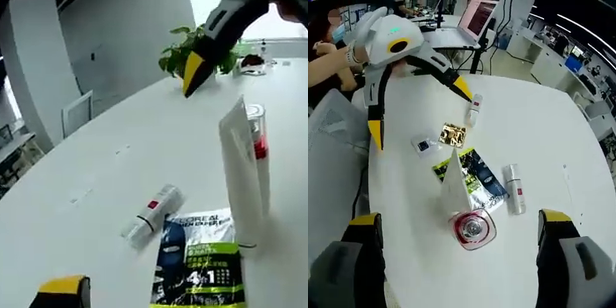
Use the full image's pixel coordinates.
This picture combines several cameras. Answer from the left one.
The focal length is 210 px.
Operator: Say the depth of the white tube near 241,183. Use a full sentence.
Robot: From where the picture was taken, the white tube near 241,183 is about 0.159 m away.
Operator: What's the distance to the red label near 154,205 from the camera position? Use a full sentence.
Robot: In camera coordinates, the red label near 154,205 has a depth of 0.333 m.
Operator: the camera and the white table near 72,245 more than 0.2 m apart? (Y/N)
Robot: Y
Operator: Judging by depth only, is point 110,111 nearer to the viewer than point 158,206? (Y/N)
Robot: N
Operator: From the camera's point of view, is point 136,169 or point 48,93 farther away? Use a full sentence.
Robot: Of point 48,93 and point 136,169, the one sitting further away is point 48,93.
